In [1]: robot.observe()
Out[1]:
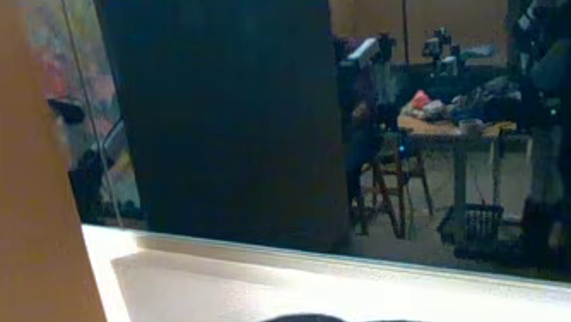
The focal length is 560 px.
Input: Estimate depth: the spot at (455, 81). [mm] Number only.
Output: 627
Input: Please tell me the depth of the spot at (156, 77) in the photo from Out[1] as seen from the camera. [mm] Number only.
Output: 852
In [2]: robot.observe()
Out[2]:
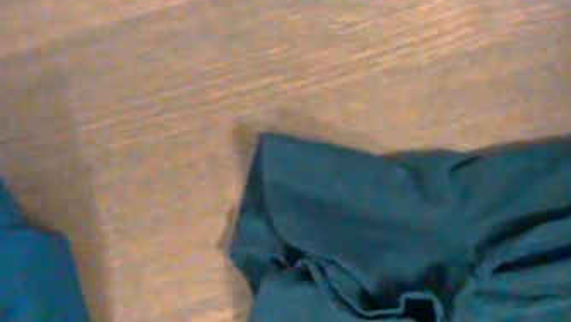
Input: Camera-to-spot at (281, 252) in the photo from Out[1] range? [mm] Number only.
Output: 717
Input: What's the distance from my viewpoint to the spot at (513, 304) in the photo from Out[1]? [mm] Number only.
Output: 566
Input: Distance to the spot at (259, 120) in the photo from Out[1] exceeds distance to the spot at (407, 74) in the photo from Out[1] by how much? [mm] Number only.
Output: 126
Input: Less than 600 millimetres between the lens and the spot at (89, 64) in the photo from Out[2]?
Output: Yep.
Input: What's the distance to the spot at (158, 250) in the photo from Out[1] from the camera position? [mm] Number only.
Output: 818
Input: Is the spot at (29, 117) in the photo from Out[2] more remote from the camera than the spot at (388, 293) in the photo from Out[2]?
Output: Yep.
